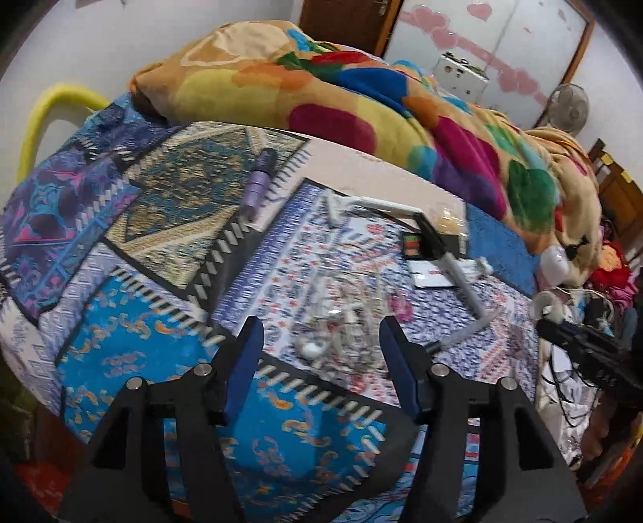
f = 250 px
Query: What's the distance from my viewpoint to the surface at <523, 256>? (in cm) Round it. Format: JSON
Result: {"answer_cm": 27}
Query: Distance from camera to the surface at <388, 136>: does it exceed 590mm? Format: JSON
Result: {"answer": false}
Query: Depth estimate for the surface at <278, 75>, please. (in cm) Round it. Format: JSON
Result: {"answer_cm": 32}
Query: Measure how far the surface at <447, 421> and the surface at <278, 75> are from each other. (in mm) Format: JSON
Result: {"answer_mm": 447}
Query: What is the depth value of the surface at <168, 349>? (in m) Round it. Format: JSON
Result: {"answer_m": 0.14}
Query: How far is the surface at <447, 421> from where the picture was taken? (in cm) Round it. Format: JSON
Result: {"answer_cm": 5}
